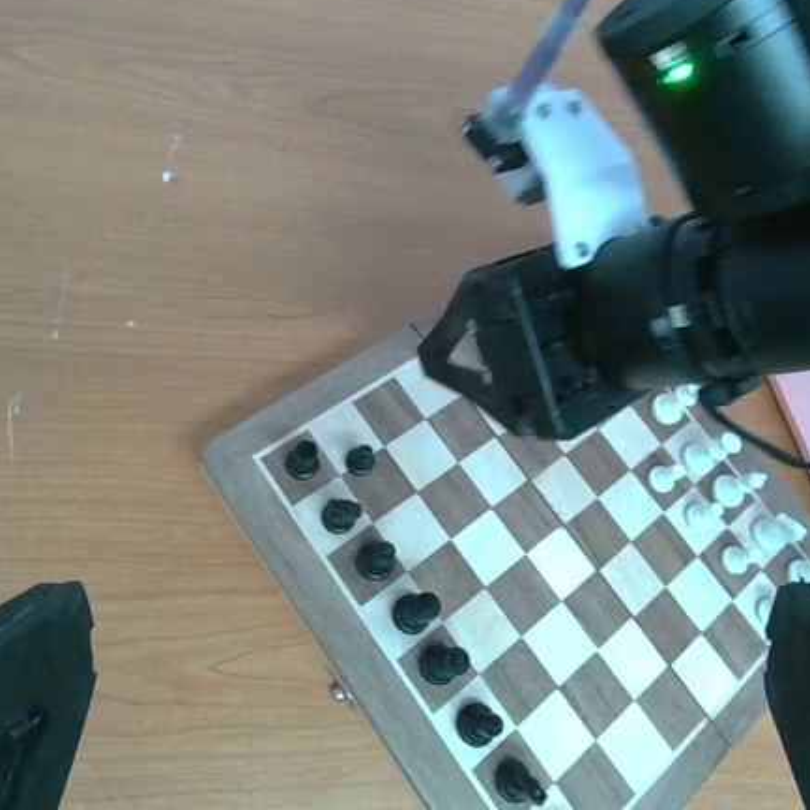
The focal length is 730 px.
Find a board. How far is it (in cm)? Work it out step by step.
Pixel: (601, 618)
Endpoints: (383, 342), (706, 776)
Size in pixels = sqrt((706 - 383)**2 + (776 - 342)**2) = 541 px
True size ~ 28.5 cm
Distance = focal length * true size / size in pixels = 730 * 28.5 / 541 = 38.5 cm
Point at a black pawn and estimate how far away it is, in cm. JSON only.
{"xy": [414, 612], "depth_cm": 34.1}
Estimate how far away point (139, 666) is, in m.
0.349
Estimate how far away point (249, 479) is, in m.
0.376
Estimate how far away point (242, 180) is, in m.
0.479
